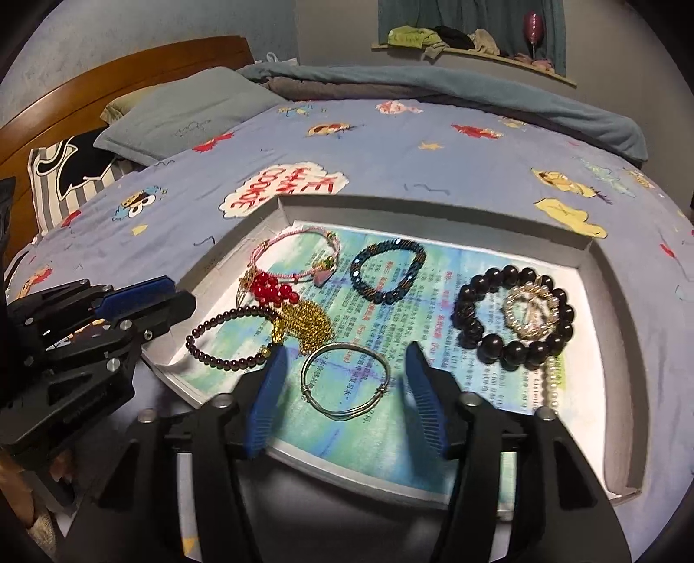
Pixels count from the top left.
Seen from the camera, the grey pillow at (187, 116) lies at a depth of 608 mm.
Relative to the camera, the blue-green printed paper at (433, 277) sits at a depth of 184 mm.
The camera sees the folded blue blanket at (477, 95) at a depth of 696 mm.
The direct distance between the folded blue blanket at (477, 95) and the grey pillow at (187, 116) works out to 993 mm.
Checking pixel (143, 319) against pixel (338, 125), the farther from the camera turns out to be pixel (338, 125).
